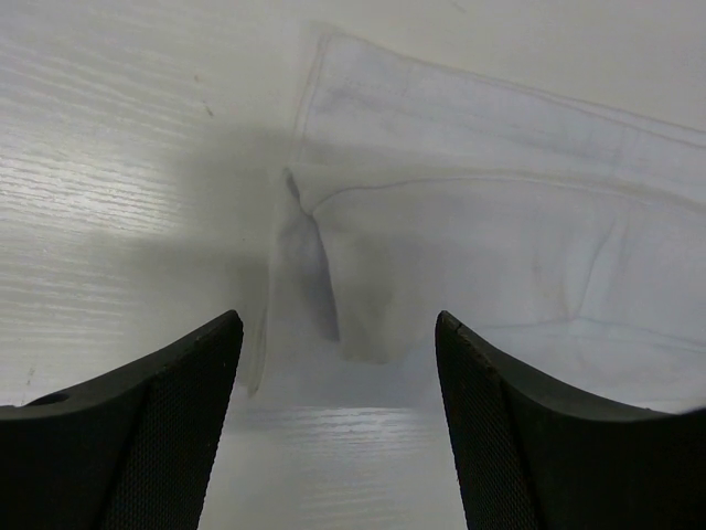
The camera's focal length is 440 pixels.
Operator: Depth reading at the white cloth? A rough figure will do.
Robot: 231 millimeters
